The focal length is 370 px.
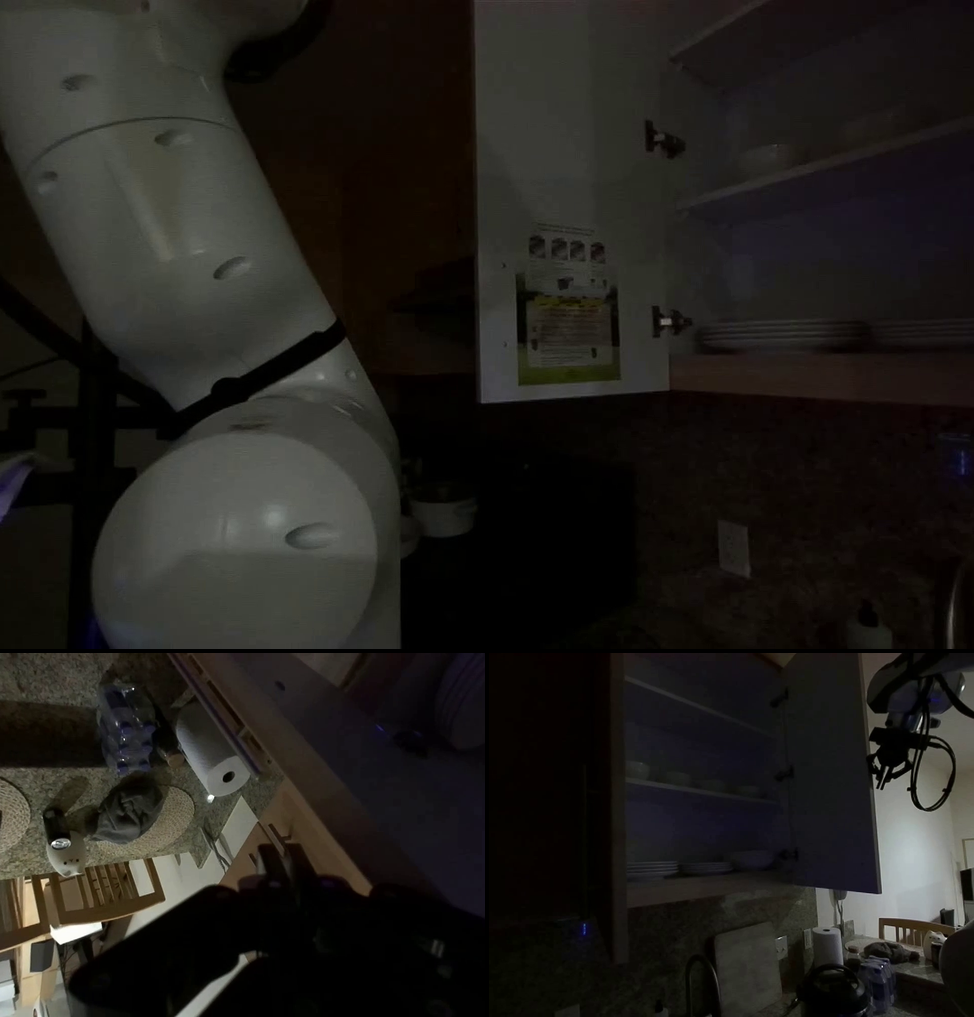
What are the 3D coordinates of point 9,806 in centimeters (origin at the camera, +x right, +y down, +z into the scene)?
(-63.6, -8.0, 97.3)

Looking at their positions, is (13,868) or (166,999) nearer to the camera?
(166,999)

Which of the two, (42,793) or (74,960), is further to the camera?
(74,960)

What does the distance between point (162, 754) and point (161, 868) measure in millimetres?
961

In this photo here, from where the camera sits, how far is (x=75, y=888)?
148.4 cm

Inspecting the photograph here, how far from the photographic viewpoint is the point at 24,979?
270.3 cm

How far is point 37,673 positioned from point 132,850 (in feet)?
2.246

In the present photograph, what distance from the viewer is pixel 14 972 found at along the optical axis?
301.8 centimetres

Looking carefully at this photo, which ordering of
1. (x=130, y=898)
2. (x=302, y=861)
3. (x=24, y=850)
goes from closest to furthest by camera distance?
1. (x=302, y=861)
2. (x=24, y=850)
3. (x=130, y=898)

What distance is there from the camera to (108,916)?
1.486 metres

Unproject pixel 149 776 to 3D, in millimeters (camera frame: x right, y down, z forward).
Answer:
(-290, -182, 1137)

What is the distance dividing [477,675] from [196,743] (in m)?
0.753

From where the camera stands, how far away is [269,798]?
3.832ft

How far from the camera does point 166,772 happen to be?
116.5 cm

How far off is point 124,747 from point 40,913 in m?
0.877

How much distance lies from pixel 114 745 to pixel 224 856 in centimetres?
61.4

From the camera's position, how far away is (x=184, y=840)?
151.3 centimetres

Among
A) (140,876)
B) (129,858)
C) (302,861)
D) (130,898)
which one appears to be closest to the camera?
(302,861)

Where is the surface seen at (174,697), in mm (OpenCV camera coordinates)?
(-204, -414, 1107)

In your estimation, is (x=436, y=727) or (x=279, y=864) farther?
(x=436, y=727)

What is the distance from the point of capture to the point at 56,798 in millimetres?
1037

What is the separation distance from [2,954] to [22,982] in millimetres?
508

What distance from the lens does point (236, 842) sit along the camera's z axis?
53.32 inches
